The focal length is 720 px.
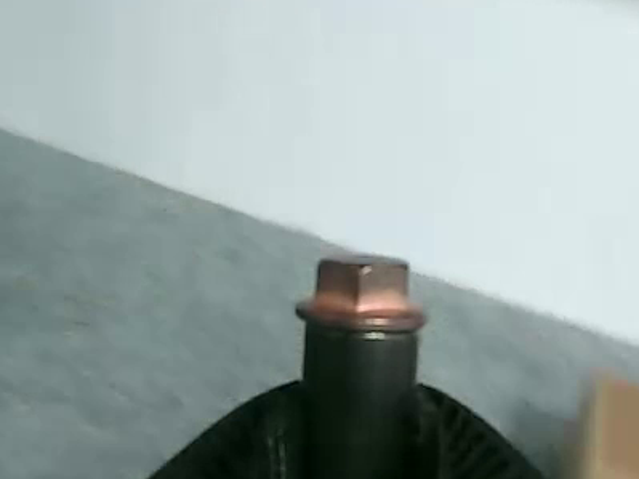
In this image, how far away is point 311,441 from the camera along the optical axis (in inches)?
4.26

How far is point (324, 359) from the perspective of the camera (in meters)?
0.107

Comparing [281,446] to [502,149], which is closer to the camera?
[281,446]

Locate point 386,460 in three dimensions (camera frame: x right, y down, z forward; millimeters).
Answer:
(10, 33, 106)

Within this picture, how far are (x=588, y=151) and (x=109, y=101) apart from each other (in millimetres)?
329

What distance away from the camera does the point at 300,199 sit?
49.8cm

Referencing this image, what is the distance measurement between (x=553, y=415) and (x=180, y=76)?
32.6cm

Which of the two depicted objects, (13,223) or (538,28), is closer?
(538,28)

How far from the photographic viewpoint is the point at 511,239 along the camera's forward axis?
0.449 metres

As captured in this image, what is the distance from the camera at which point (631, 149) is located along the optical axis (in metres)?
0.406

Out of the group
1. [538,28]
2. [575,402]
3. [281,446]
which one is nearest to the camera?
[281,446]

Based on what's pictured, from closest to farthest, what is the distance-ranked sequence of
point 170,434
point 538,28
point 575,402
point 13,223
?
point 170,434
point 575,402
point 538,28
point 13,223

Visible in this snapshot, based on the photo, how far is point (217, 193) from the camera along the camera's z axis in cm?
52.1

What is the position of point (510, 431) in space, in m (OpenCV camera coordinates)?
(0.091, 0.092, 0.338)

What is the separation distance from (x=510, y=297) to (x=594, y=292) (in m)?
0.053

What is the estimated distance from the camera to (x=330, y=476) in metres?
0.106

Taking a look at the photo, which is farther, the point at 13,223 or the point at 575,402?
the point at 13,223

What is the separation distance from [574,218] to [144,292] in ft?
0.833

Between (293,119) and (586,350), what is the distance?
237 mm

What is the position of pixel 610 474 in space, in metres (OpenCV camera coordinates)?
(0.134, 0.109, 0.320)

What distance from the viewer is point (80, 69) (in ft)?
1.744

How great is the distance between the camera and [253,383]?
342 mm

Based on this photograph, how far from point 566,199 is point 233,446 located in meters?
0.369
